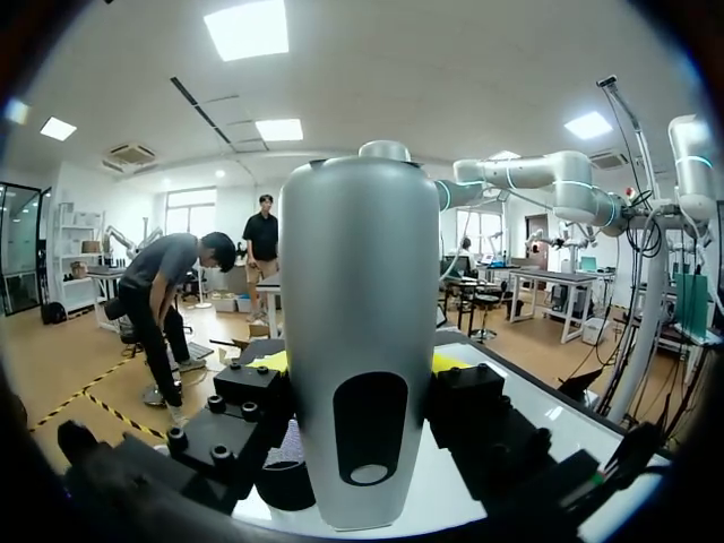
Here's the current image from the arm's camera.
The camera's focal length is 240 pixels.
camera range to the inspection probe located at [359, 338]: 0.07 m
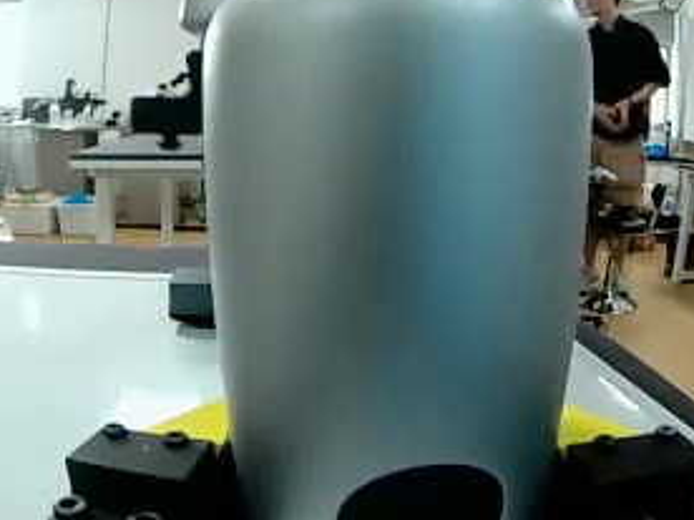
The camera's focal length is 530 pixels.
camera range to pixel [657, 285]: 2.90 m
